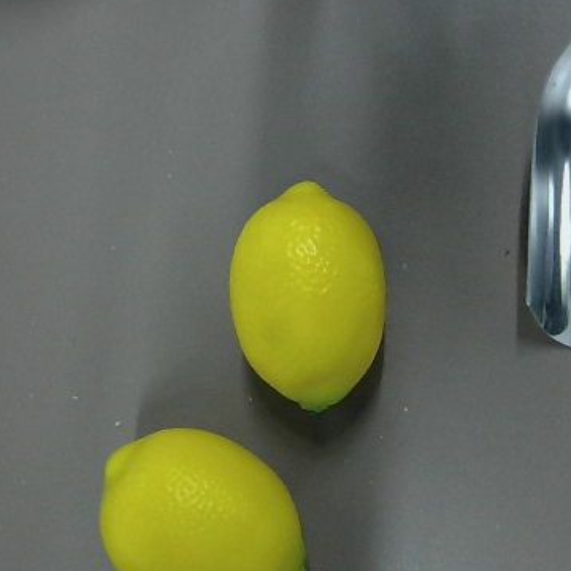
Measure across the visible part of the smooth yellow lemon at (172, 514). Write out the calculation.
True size ≈ 7.8 cm
Opposite edges: (100, 514), (297, 514)
Size in the image = 297 − 100 = 197 px
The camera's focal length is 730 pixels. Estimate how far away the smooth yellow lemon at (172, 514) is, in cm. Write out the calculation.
Depth = focal length × true size ÷ size in the image = 730 × 7.8 ÷ 197 = 28.9 cm
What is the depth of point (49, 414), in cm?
35.2
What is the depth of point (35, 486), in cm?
34.8
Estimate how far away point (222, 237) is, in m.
0.350
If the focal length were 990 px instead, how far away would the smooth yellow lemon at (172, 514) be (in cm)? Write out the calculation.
Depth = focal length × true size ÷ size in the image = 990 × 7.8 ÷ 197 = 39.2 cm
